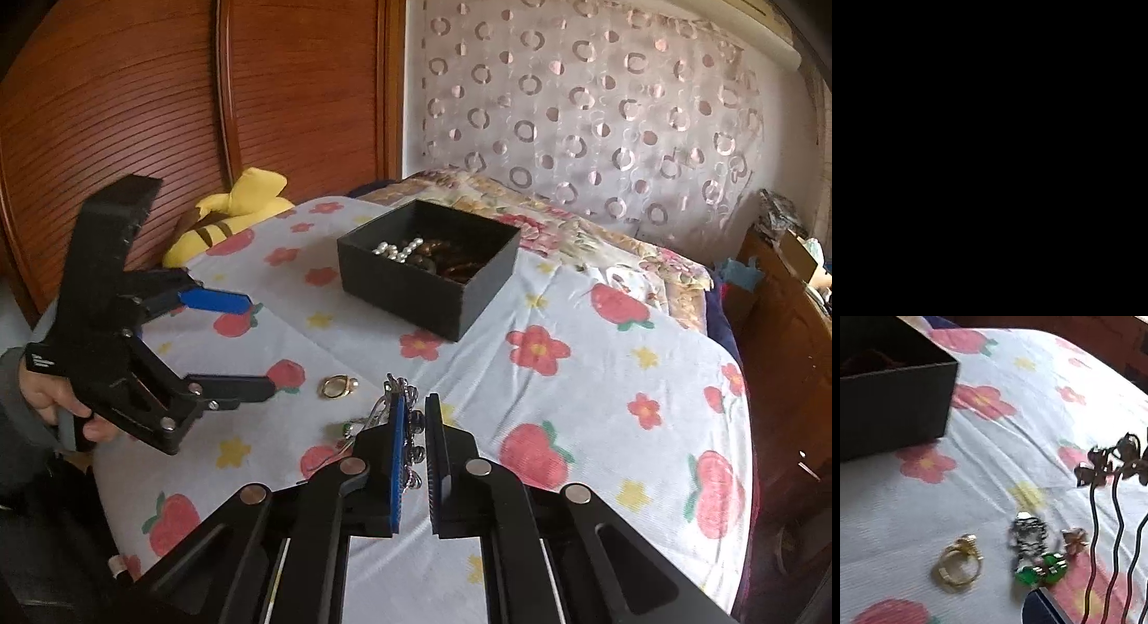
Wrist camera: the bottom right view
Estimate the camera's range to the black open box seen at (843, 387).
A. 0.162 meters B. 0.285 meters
A. 0.162 meters
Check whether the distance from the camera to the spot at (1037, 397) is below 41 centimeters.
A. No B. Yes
B. Yes
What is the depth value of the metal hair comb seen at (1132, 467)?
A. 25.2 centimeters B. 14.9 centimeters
B. 14.9 centimeters
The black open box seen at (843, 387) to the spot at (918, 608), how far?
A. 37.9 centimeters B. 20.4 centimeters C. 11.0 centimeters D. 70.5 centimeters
C. 11.0 centimeters
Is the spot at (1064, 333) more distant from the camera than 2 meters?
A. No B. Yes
A. No
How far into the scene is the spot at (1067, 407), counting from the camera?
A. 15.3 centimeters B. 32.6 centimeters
B. 32.6 centimeters
